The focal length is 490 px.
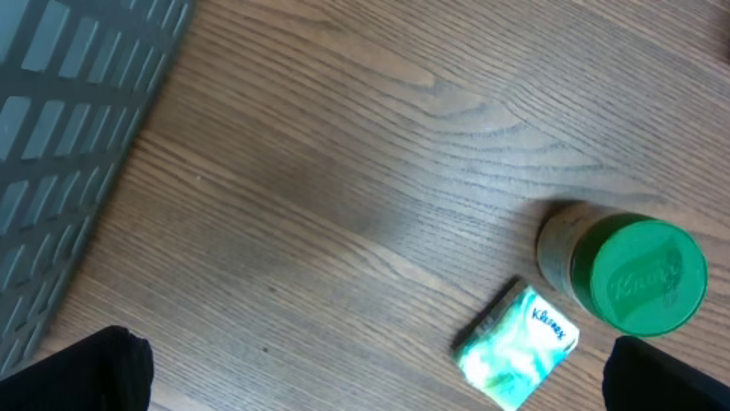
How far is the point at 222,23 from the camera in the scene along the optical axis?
32.8cm

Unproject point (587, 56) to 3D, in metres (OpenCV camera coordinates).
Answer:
(0.154, -0.103, 0.331)

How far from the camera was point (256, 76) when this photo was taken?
33.2cm

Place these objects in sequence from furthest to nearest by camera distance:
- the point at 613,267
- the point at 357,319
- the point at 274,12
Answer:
the point at 357,319 > the point at 274,12 > the point at 613,267

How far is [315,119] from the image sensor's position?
33.6 centimetres

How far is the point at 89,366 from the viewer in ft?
0.269

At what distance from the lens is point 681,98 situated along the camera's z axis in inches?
13.17

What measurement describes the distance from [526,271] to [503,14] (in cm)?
18.0

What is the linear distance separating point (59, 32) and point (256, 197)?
178 mm

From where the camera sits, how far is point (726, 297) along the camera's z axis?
35.1 cm

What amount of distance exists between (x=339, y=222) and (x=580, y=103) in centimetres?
18.7

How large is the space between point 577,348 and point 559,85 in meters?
0.189

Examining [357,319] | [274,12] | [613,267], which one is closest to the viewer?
[613,267]

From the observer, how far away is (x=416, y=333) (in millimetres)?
353

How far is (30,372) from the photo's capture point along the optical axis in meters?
0.074

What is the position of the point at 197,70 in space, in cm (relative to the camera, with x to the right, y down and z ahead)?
(-11.4, -9.3, 33.2)

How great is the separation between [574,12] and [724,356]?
0.272 m

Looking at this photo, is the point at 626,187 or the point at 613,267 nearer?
the point at 613,267

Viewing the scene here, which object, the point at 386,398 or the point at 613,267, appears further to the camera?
the point at 386,398

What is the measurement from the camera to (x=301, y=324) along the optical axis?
353 mm

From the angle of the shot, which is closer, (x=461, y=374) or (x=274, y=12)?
(x=274, y=12)

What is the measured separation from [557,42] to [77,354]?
1.104ft

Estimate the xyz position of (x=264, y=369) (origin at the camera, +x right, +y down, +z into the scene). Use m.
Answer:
(-0.072, 0.118, 0.357)
